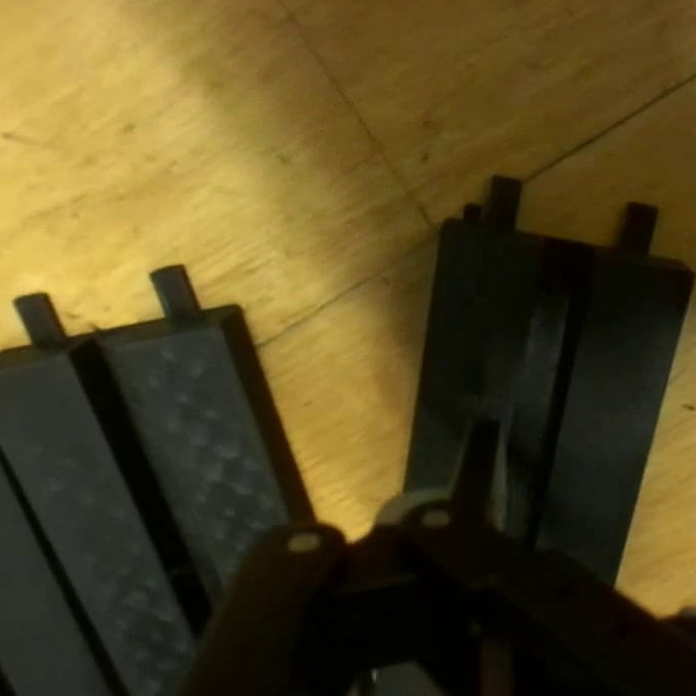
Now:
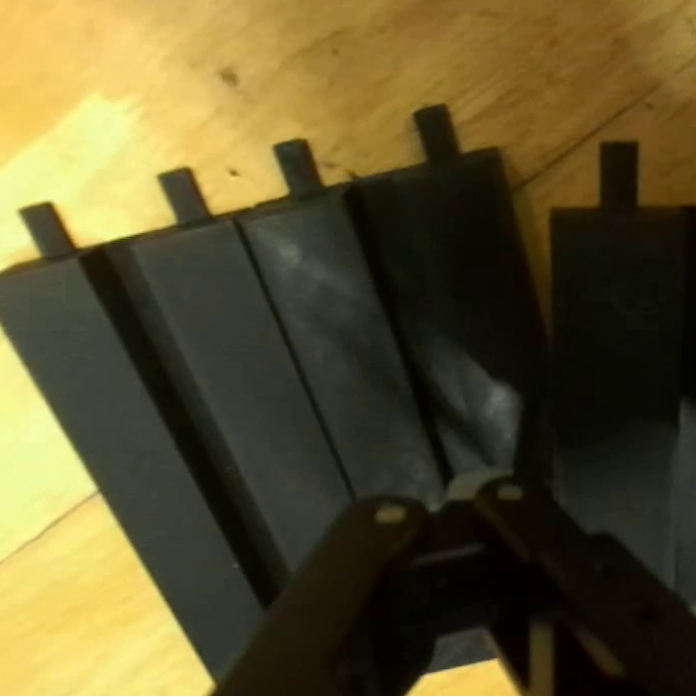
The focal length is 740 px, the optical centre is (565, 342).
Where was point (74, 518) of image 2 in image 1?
out of view
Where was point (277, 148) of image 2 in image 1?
[17, 301]
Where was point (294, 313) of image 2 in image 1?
[21, 457]
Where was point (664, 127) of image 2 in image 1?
[400, 301]
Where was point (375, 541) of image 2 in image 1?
on the gripper
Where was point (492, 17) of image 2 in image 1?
[228, 194]
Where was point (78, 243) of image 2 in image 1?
out of view
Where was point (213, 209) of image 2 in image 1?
out of view
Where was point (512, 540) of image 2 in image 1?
on the gripper
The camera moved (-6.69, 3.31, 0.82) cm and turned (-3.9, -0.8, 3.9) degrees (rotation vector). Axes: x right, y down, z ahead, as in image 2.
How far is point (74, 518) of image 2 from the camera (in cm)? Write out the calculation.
Same point in image 1: out of view, so can't triangulate
Depth by eye ≈ 21.9 cm
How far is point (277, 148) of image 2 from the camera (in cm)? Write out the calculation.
Same point in image 1: (17, 301)
Lens distortion: small
Corrected for the turn = (17, 301) rotated by (3.9, 0.8, -3.9) degrees = (27, 288)
Parallax in x = 27 - 277 = -250 px
Pixels from centre = 27 - 565 = -538 px
Depth = (focal length * move right - pixels from centre * move ahead) / parallax = (740 * (-6.69) - (-538) * 0.82) / (-250) = (-4950.6 - (-441.16)) / (-250) = -4509.44 / (-250) = 18.0 cm
